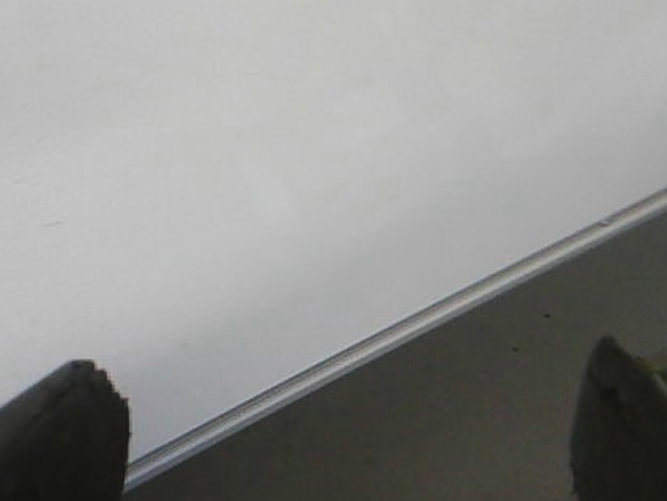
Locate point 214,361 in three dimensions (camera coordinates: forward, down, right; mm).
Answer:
(421, 59, -64)

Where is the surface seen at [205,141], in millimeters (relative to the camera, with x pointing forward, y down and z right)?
(346, -48, -57)

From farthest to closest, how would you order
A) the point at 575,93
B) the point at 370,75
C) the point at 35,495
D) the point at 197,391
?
the point at 197,391, the point at 575,93, the point at 370,75, the point at 35,495

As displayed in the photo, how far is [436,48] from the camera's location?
360mm

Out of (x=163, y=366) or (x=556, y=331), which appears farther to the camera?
(x=556, y=331)

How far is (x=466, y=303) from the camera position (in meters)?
0.46

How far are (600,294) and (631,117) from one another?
760mm

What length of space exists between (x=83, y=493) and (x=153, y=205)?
263 millimetres

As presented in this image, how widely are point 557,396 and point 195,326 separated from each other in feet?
2.65

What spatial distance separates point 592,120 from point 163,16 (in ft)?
0.76

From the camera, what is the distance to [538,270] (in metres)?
0.47

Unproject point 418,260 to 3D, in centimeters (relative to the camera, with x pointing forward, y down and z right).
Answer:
(43.1, 0.6, 4.7)

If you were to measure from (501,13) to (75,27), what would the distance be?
187mm

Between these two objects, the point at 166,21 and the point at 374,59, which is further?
the point at 374,59

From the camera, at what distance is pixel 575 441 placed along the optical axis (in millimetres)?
110

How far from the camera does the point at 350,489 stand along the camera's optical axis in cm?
107.7

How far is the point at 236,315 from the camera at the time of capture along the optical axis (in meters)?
0.41

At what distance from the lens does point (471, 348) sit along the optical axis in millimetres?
1129

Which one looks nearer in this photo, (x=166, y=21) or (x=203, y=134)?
(x=166, y=21)

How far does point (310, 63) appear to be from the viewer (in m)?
0.34

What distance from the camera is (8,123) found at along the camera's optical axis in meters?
0.31

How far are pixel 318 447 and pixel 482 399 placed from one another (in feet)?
0.79

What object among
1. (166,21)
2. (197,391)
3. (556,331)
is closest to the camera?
(166,21)
